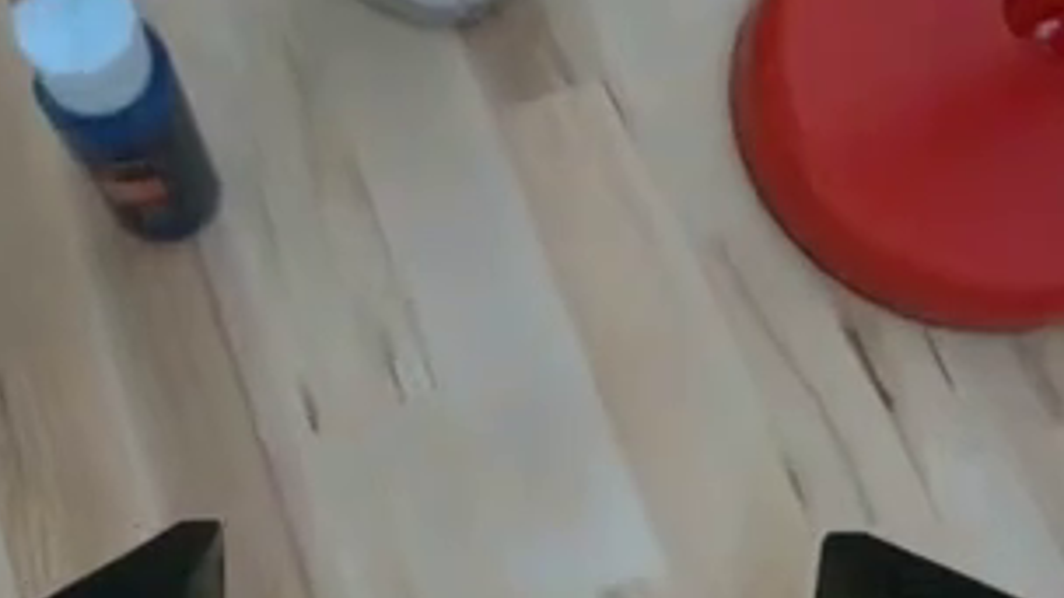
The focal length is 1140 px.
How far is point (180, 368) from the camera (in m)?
0.334
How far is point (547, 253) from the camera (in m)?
0.345
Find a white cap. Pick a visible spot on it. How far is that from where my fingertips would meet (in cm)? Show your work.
Where the fingertips would meet: at (532, 572), depth ≈ 10.9 cm
White cap: at (82, 36), depth ≈ 25.0 cm
Ahead = object depth − fingertip depth = 25.0 − 10.9 = 14.1 cm
Right of the fingertips ≈ -8.6 cm
Down from the fingertips ≈ -9.4 cm
Distance = √(ahead² + right² + down²) = √(14.1² + (-8.6)² + (-9.4)²) = 19.0 cm
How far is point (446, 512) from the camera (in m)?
0.326
